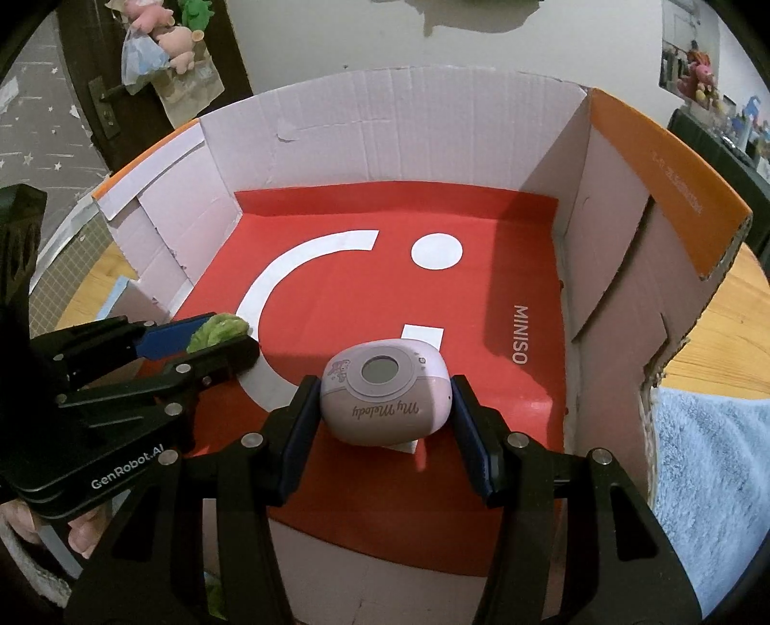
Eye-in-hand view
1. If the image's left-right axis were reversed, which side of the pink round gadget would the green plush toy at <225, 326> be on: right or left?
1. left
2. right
2
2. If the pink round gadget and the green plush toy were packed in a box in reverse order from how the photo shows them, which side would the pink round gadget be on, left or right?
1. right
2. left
2
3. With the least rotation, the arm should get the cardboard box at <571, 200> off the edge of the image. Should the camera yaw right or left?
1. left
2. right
1
